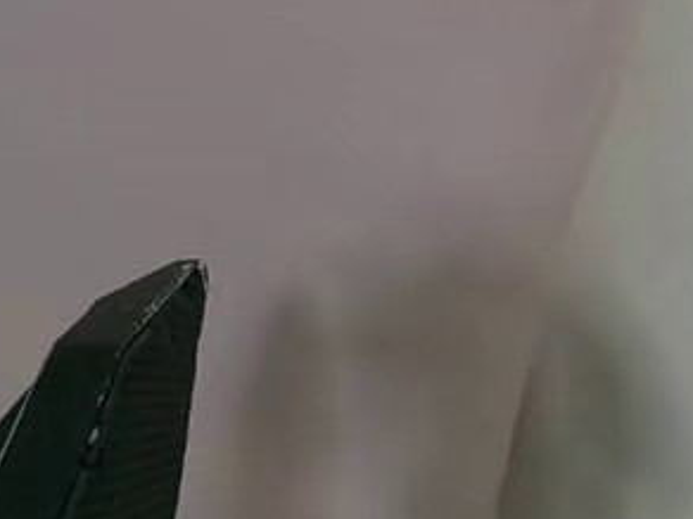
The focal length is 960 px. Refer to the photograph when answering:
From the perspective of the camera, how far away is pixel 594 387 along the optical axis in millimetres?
284

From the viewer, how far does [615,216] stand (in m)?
0.295

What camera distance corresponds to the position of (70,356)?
0.089 metres

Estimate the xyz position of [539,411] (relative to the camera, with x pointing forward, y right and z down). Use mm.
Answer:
(289, 59, 45)

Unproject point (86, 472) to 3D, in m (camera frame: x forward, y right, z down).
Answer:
(0.077, -0.020, 0.016)

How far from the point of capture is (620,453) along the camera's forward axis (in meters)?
0.277

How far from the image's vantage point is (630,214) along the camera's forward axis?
0.294 meters

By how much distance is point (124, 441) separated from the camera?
0.084 meters

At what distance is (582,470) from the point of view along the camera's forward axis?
0.920 ft

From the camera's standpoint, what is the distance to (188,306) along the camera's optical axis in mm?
111

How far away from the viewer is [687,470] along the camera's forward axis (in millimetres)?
267
